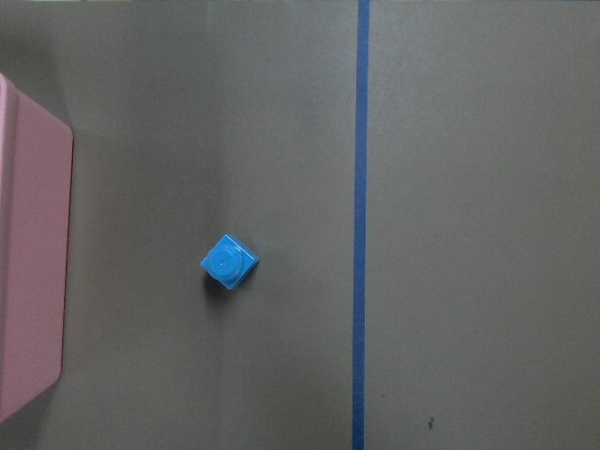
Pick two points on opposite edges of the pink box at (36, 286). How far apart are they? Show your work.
Physical size ≈ 22.0 cm
Endpoints: (36, 104), (36, 396)
Apparent size = 396 - 104 = 292 px
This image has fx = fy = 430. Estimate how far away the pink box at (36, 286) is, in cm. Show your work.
Distance = focal length * physical size / apparent size = 430 * 22.0 / 292 = 32.4 cm
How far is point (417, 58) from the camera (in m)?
0.384
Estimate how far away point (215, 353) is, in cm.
36.9
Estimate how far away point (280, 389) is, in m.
0.366
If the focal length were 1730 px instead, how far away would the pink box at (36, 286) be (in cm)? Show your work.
Distance = focal length * physical size / apparent size = 1730 * 22.0 / 292 = 130.3 cm
